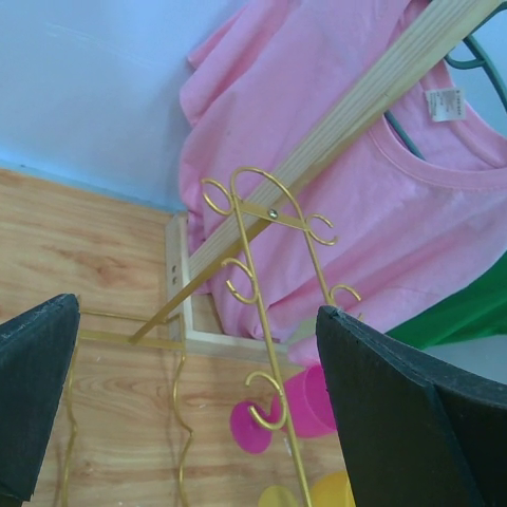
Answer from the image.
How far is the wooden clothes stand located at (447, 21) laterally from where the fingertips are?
Roughly 203 mm to the right for the wooden clothes stand.
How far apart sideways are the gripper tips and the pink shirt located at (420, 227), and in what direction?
231 mm to the right or so.
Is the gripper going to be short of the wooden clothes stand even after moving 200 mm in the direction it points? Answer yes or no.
Yes.
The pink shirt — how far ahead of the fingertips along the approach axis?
Something like 224 mm.
